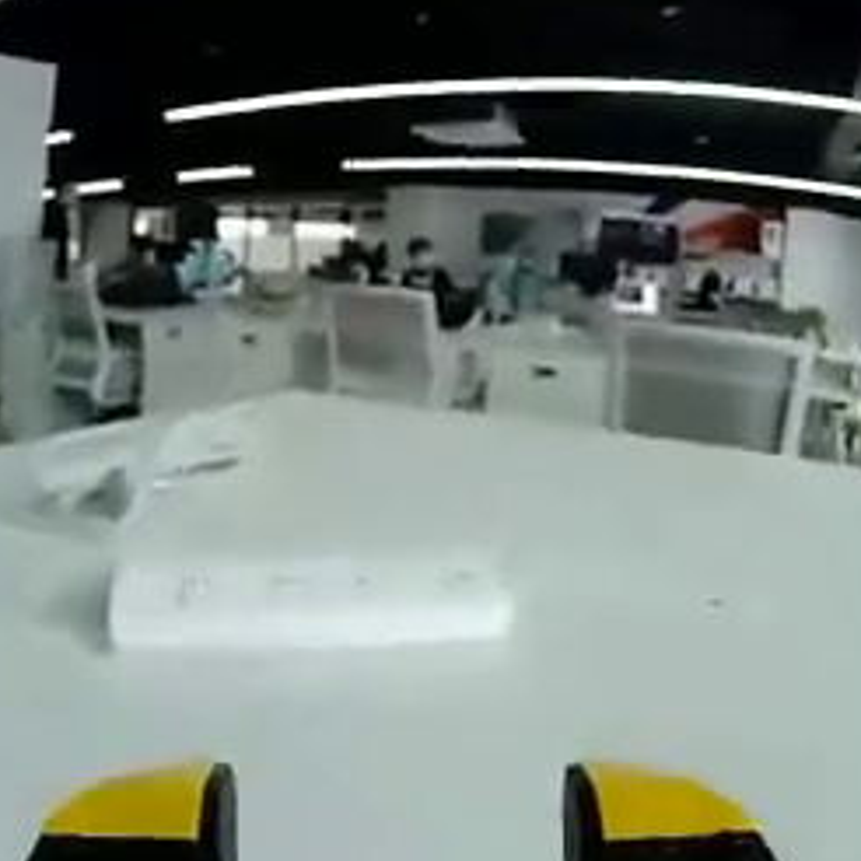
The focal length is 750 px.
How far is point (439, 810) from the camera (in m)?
0.260
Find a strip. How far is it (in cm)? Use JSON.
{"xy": [313, 596], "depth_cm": 36.4}
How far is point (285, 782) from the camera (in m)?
0.271
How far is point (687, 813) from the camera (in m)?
0.084
